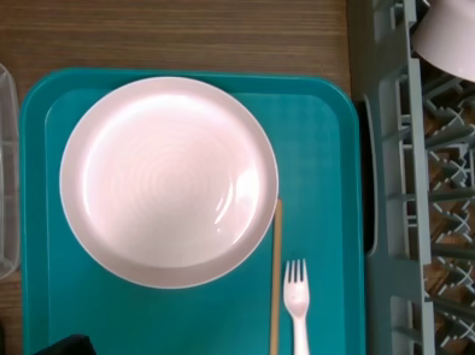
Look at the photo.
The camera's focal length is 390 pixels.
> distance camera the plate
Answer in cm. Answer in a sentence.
The depth is 36.0 cm.
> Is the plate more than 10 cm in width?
yes
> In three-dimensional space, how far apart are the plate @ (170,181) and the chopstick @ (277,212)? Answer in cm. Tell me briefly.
About 10.4 cm apart.
